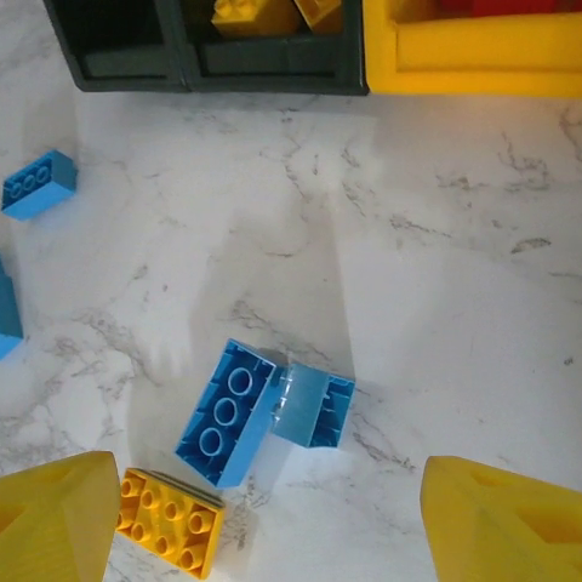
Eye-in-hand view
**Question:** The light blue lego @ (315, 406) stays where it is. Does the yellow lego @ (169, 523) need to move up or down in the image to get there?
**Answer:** up

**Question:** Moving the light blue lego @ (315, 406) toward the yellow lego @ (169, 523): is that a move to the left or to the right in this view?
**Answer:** left

